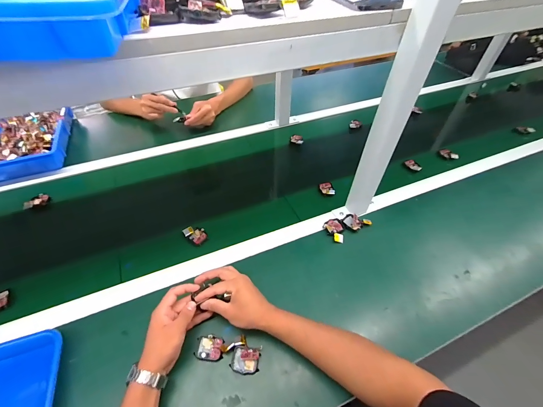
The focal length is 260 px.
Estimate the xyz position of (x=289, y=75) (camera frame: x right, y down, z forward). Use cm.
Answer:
(5.4, -37.9, 77.0)

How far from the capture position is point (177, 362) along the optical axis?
0.428 meters

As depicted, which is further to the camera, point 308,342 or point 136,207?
point 136,207

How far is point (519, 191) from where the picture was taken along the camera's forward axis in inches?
24.38

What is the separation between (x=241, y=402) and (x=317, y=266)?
11.15 inches

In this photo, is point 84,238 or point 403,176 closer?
point 84,238

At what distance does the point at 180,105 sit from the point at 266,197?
565 millimetres

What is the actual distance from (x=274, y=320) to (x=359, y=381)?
144 millimetres

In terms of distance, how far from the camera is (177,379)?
0.416m

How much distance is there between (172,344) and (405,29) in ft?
1.900

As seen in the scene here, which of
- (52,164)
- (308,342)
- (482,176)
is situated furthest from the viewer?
(52,164)

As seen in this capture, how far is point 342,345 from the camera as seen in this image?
0.389 meters

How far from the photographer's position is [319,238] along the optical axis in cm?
59.3

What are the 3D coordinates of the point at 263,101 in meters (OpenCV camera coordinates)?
(-0.031, -0.392, 1.004)

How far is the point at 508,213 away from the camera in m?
0.592

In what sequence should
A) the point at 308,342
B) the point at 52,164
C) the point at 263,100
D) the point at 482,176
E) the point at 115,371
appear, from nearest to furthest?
the point at 308,342 < the point at 115,371 < the point at 482,176 < the point at 52,164 < the point at 263,100

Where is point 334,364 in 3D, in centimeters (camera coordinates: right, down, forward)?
(9.3, 23.7, 38.3)

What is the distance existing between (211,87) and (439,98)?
1126mm

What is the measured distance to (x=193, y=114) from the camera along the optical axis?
2.690 feet

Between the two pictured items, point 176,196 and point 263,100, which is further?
point 263,100

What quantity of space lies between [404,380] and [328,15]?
1.602 ft

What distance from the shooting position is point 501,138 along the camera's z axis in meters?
0.917

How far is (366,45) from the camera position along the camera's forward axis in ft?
1.254
